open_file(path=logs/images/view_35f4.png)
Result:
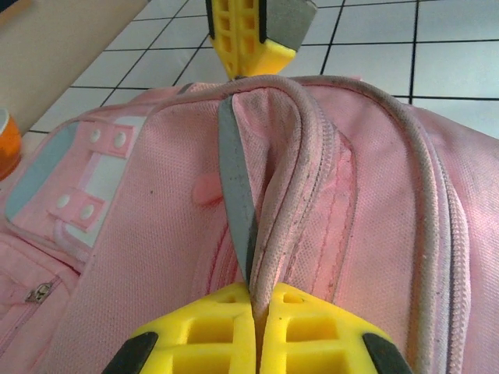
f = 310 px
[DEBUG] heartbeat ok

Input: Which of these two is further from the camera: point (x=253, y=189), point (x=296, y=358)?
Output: point (x=253, y=189)
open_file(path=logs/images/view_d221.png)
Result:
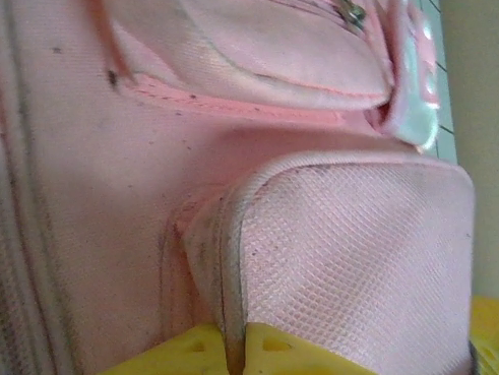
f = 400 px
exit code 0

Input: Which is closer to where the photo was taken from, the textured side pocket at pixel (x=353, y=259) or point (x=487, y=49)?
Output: textured side pocket at pixel (x=353, y=259)
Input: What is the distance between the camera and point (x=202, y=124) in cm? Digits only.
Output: 13.4
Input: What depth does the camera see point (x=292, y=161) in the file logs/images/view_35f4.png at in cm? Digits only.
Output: 9.5
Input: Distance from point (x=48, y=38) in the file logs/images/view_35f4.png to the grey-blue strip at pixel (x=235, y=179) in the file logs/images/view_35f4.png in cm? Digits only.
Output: 55.5
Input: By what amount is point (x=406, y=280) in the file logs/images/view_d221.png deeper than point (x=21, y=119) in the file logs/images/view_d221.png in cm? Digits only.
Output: 5.1
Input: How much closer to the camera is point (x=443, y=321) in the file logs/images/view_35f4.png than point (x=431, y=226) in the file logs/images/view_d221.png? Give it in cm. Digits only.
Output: 8.1
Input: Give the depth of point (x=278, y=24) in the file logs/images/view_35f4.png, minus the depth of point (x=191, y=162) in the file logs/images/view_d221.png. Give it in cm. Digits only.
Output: 5.5
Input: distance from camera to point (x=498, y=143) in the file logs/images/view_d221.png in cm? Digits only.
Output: 64.9
